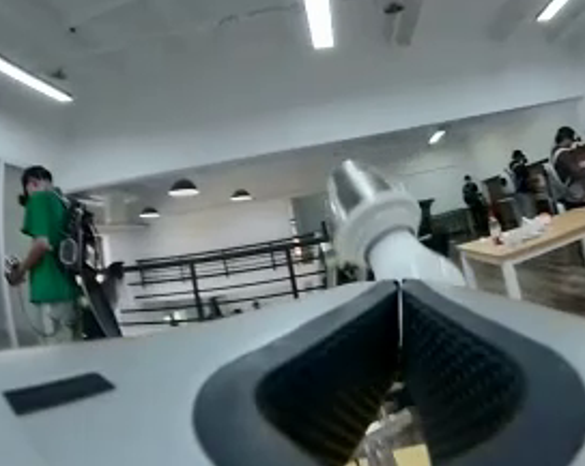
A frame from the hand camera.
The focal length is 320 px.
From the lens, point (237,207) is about 6.23 m away.
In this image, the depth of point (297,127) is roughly 4.13 m.
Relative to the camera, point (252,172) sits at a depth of 6.05 m.
